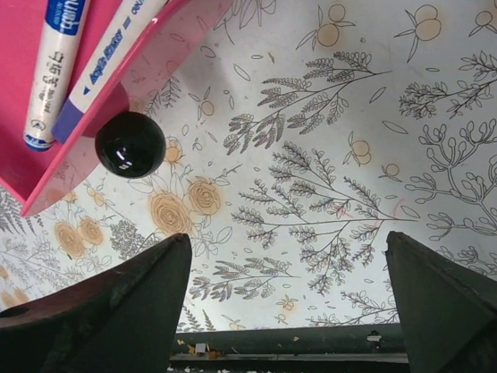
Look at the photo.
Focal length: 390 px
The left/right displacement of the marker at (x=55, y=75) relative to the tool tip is 10.8 cm to the left.
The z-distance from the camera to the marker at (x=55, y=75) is 17.8 cm.
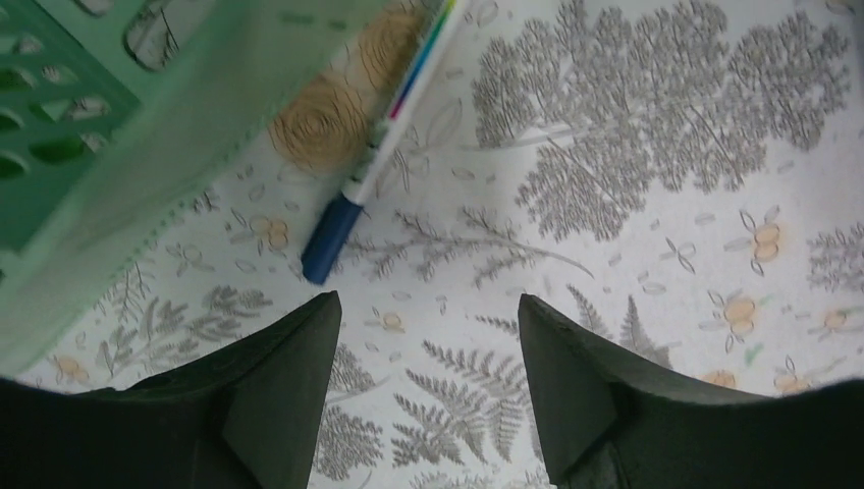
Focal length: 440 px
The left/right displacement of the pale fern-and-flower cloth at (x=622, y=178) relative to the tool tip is 7.6 cm to the right.
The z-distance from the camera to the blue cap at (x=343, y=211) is 17.3 cm.
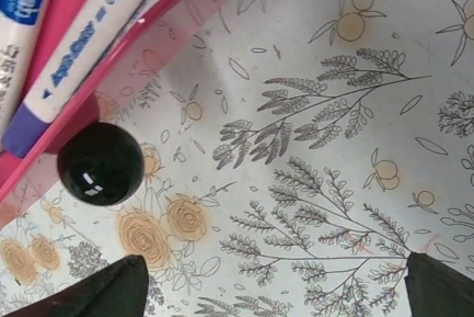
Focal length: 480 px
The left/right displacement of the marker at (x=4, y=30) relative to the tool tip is 9.3 cm to the left.
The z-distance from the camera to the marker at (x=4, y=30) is 16.1 cm.
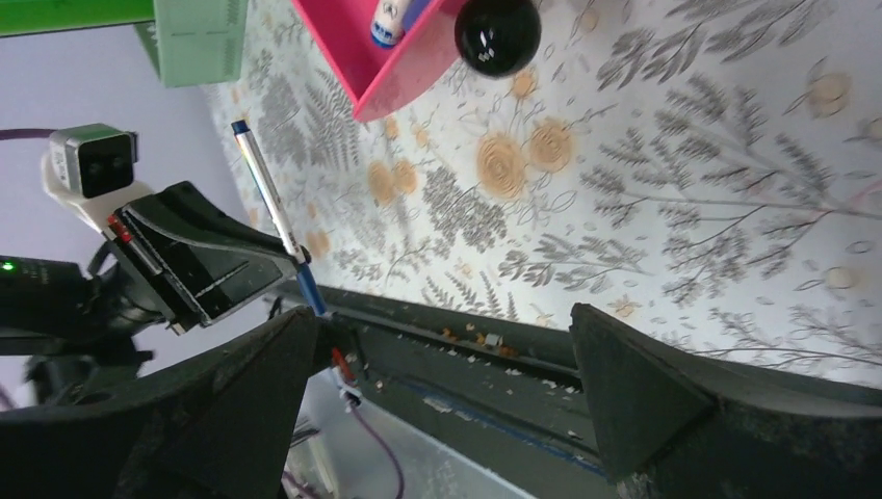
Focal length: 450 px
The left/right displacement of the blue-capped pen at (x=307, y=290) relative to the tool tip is 9.7 cm to the left.
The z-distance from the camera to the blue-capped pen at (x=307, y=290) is 31.9 cm.
